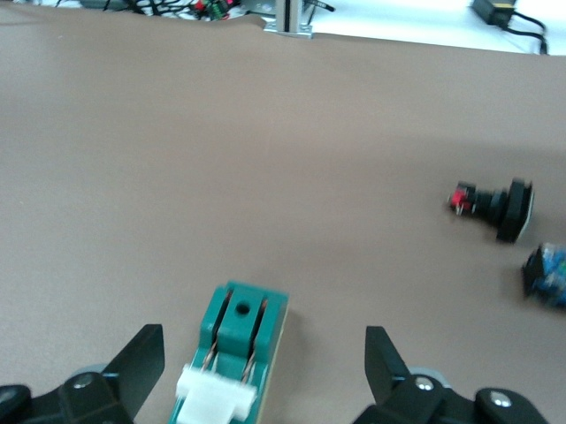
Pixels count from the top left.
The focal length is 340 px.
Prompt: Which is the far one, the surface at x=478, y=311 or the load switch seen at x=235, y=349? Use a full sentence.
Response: As for the surface at x=478, y=311 and the load switch seen at x=235, y=349, the farther away is the surface at x=478, y=311.

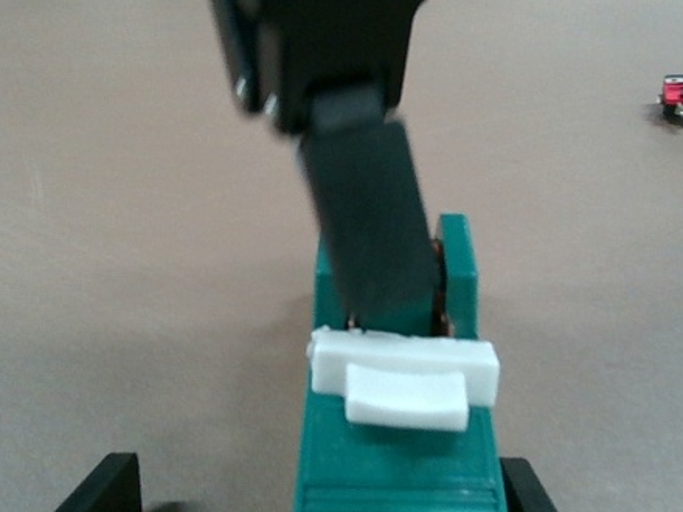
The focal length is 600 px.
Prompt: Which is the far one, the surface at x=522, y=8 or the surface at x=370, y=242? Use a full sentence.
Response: As for the surface at x=522, y=8 and the surface at x=370, y=242, the farther away is the surface at x=522, y=8.

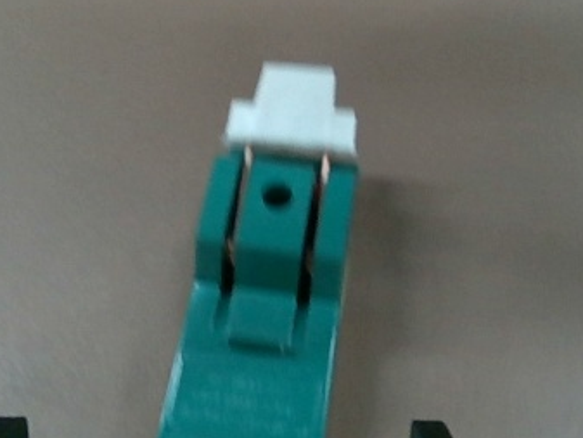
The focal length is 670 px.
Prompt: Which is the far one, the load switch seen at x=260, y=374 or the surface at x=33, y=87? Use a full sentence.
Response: As for the load switch seen at x=260, y=374 and the surface at x=33, y=87, the farther away is the surface at x=33, y=87.

